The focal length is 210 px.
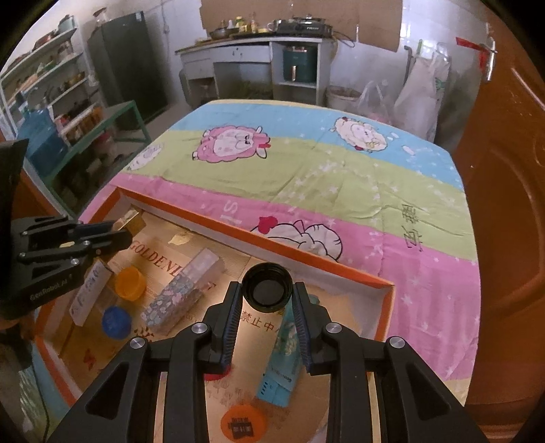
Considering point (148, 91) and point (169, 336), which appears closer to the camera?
point (169, 336)

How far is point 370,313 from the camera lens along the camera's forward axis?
130mm

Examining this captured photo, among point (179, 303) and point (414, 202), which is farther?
point (414, 202)

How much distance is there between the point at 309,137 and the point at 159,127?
2.17 m

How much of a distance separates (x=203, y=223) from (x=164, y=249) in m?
0.05

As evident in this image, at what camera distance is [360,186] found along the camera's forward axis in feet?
0.71

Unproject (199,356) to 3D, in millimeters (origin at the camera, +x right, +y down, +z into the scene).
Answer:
(-26, 46, 66)

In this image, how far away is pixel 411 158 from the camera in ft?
0.82

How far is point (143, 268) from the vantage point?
17.5 centimetres

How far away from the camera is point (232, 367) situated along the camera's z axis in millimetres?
126

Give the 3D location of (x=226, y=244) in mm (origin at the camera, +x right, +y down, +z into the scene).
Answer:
(-36, 9, 180)

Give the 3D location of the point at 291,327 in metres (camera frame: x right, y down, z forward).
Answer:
(0.015, 0.063, 0.130)

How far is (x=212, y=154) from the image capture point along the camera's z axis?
270 mm

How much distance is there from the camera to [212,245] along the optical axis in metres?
0.18

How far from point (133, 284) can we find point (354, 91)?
6.026 feet

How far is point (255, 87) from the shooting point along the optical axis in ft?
4.84

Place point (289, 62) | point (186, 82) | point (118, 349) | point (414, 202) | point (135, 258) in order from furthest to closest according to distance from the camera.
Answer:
1. point (186, 82)
2. point (289, 62)
3. point (414, 202)
4. point (135, 258)
5. point (118, 349)

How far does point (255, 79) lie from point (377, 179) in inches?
68.97

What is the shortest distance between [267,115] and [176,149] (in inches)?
6.56

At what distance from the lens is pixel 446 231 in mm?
177

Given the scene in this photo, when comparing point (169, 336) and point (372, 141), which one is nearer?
point (169, 336)

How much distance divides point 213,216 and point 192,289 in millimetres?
85

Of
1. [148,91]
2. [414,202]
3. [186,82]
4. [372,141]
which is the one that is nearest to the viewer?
[414,202]
